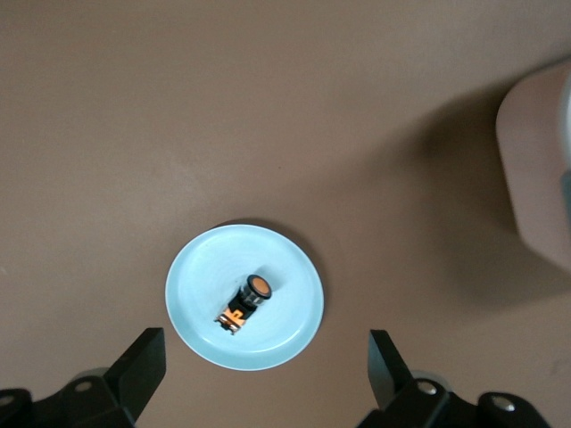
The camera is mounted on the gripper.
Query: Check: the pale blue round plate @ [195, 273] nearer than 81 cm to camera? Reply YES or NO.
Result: YES
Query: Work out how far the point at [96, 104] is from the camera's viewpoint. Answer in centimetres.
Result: 37.6 cm
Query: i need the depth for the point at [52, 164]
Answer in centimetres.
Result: 39.4 cm
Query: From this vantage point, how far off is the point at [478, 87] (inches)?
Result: 14.1 in
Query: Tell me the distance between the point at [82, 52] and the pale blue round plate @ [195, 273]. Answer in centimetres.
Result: 27.0 cm
